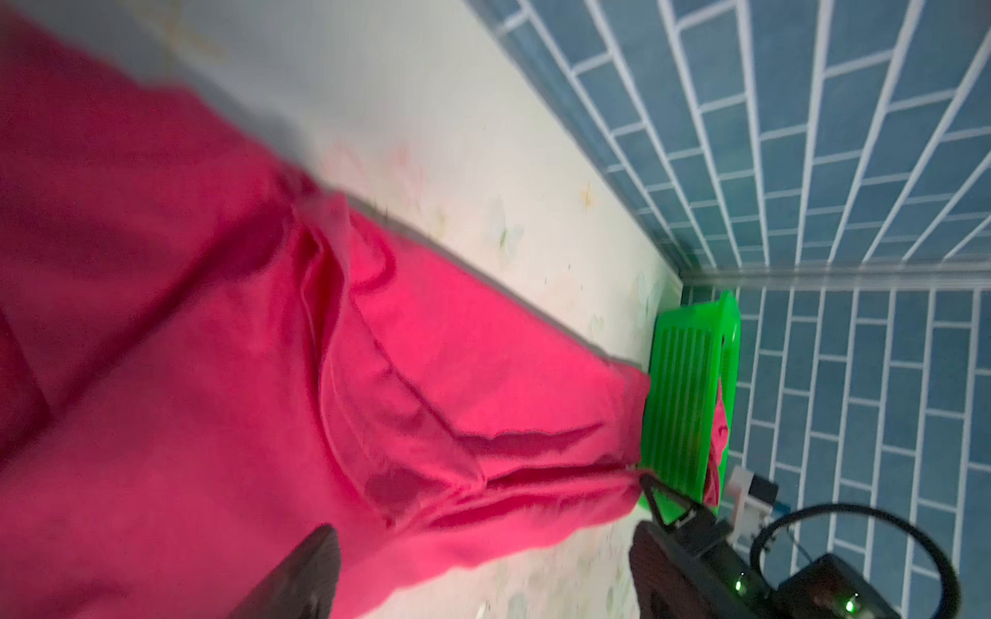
Question: Lining up with the pink cloth at <263, 375> — what's the left/right and up/down move for the gripper? Roughly is fine.
Answer: Left 9 centimetres, then up 1 centimetre

